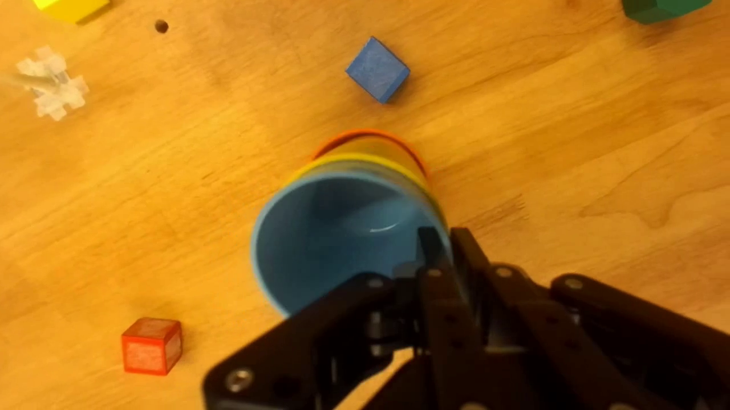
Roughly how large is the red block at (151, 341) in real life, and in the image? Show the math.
Actual span ~ 4.5 cm
Edge pixels: (149, 373), (153, 318)
Span in the image = sqrt((153 - 149)**2 + (373 - 318)**2) = 55 px
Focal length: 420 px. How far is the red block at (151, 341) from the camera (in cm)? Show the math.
Depth = focal length * actual span / span in the image = 420 * 4.5 / 55 = 34.4 cm
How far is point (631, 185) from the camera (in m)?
0.310
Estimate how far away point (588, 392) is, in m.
0.074
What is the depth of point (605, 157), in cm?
30.5
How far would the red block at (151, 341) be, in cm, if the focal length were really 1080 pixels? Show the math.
Depth = focal length * actual span / span in the image = 1080 * 4.5 / 55 = 88.4 cm
